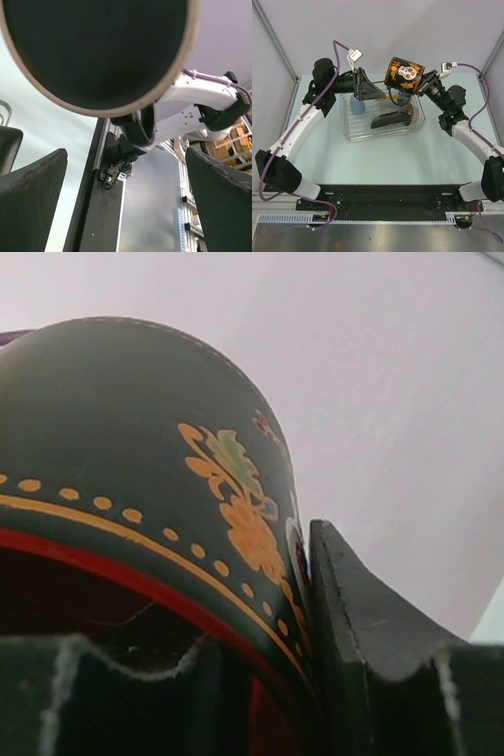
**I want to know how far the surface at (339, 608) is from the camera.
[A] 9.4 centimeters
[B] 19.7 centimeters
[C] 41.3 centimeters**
[A]

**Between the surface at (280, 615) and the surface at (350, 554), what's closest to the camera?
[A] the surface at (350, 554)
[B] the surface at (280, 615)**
[B]

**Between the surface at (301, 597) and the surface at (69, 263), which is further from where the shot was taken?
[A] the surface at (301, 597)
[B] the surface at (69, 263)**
[B]

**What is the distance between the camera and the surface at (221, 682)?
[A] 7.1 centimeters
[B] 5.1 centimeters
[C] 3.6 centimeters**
[A]

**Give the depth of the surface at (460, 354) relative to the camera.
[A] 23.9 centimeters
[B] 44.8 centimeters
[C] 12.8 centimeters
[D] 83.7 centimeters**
[D]

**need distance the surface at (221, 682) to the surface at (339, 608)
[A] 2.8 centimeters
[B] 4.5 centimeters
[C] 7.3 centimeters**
[A]

